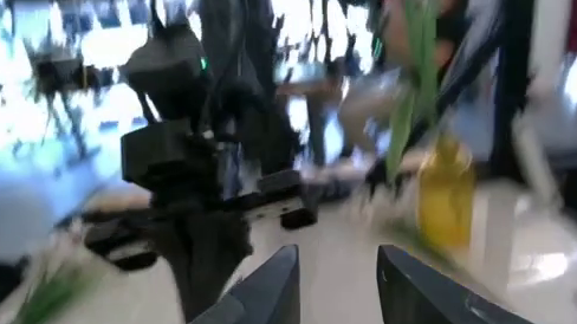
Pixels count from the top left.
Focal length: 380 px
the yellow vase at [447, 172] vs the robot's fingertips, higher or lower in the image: higher
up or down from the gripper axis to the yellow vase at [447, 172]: down
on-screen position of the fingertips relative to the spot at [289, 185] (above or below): below
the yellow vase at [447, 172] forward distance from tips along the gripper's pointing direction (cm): 32.6
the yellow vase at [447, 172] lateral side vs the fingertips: right
